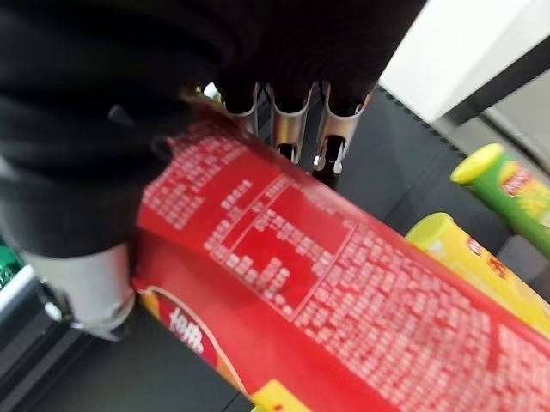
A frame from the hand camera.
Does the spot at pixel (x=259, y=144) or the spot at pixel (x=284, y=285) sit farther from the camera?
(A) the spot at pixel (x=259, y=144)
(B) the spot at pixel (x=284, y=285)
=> A
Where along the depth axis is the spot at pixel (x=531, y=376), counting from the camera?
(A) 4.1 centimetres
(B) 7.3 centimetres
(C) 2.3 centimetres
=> B
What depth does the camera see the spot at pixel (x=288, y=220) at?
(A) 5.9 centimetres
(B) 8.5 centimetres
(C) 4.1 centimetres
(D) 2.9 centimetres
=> B
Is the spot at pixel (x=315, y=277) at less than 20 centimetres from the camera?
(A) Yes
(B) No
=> A
